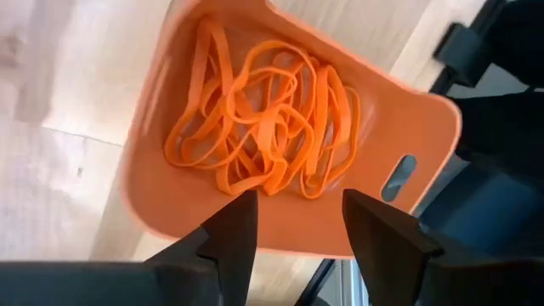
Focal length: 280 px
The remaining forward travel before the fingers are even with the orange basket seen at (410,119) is 6.5 cm.
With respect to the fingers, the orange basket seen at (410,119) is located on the right.
